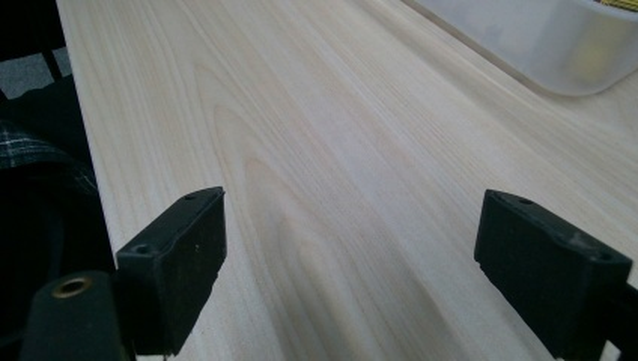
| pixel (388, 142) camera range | 16.1 centimeters |
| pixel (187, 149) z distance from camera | 16.4 centimeters |
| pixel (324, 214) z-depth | 14.2 centimeters |
